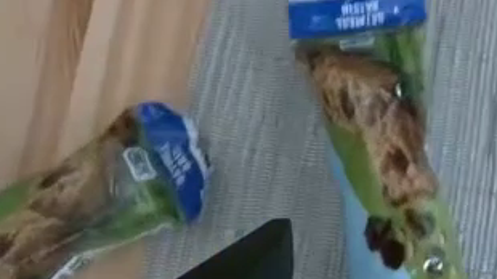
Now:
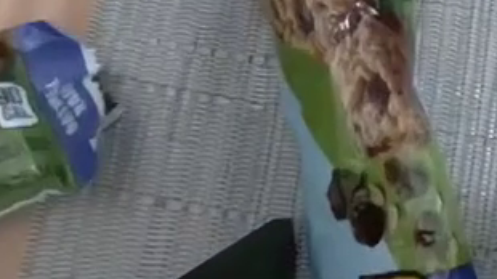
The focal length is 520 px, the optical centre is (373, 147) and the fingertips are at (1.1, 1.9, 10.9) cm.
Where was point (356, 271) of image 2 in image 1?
out of view
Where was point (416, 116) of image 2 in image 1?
[427, 178]
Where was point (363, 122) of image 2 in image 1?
[389, 183]
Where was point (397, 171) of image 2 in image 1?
[413, 217]
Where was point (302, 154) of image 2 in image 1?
[345, 203]
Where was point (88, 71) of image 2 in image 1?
[191, 138]
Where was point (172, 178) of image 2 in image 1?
[247, 216]
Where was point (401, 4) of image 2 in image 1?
[417, 94]
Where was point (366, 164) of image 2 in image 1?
[391, 213]
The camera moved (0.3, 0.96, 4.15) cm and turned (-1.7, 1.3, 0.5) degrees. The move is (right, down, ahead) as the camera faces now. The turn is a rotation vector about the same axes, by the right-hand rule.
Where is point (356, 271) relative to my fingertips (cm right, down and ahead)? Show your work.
Same point in image 1: out of view, so can't triangulate
Estimated depth ≈ 9.5 cm
Right of the camera = (x − centre x) × depth / focal length = (356 − 373) × 9.5 / 520 = -0.3 cm
Down from the camera = (y − centre y) × depth / focal length = (271 − 147) × 9.5 / 520 = 2.3 cm
Offset = (right, down, depth) − fingertips = (-0.3, 2.3, 9.5) − (1.1, 1.9, 10.9) = (-1.4, 0.4, -1.4) cm
If I closed now, would that point be between the fingertips? yes
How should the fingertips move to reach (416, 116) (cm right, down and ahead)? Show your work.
Same point in image 1: (427, 178)
Lens distortion: small
Without the rotation = (427, 178) rotated by (1.7, -1.3, -0.5) degrees = (415, 162)
Shift in y = 162 − 116 = 46 px
Pixels from centre = 162 − 147 = 15 px
Depth = (focal length × move down − pixels from centre × move ahead) / shift = (520 × 0.96 − 15 × 4.15) / 46 = (499.2 − 62.25) / 46 = 436.95 / 46 = 9.5 cm
Right of the camera = (x − centre x) × depth / focal length = (416 − 373) × 9.5 / 520 = 0.8 cm
Down from the camera = (y − centre y) × depth / focal length = (116 − 147) × 9.5 / 520 = -0.6 cm
Offset = (right, down, depth) − fingertips = (0.8, -0.6, 9.5) − (1.1, 1.9, 10.9) = (-0.3, -2.5, -1.4) cm
If I closed now, would that point be between the fingertips? no
